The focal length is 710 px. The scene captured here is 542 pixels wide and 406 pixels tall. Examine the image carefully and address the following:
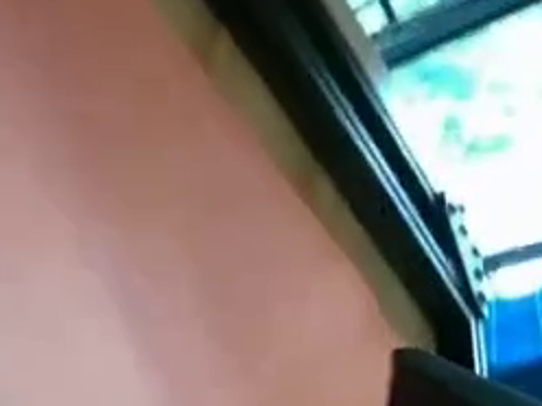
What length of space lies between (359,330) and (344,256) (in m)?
0.036

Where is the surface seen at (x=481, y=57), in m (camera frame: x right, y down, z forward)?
(0.773, -0.542, 2.931)

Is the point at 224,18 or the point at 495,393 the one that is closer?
the point at 495,393

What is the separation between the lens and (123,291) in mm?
193

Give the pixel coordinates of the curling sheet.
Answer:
[68,280]

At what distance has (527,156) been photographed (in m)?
3.209

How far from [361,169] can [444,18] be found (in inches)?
102.56

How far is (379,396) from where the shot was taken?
334 millimetres

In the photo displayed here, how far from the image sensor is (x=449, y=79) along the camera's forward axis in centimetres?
300.7

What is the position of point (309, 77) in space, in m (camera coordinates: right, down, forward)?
(0.015, -0.056, 0.331)

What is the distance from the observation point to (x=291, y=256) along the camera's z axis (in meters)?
0.298

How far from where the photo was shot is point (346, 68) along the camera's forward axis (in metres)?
0.373

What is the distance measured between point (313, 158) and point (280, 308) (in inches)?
3.84

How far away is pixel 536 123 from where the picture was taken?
3105 mm

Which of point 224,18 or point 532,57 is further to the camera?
point 532,57

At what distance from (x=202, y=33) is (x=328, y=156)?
0.098m

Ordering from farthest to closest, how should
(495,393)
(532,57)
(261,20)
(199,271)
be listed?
(532,57)
(261,20)
(199,271)
(495,393)

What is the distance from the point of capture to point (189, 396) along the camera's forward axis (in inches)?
8.16
